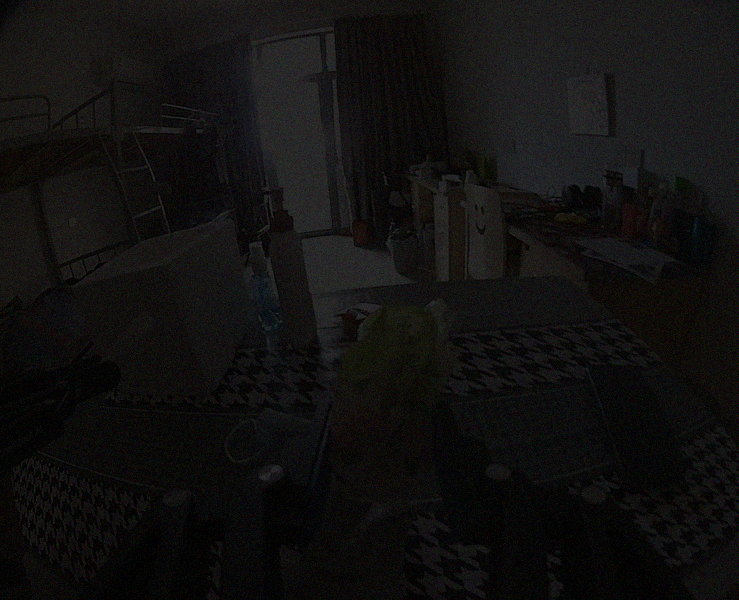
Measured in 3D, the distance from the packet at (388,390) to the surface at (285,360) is 31.8 cm.
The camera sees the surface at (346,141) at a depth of 350.7 cm.
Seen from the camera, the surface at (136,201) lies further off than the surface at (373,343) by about 159.3 cm.
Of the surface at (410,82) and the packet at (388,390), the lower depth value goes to the packet at (388,390).
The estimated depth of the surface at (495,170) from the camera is 232.7 cm.
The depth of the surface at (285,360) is 40.5 cm.
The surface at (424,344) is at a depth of 12.6 cm.
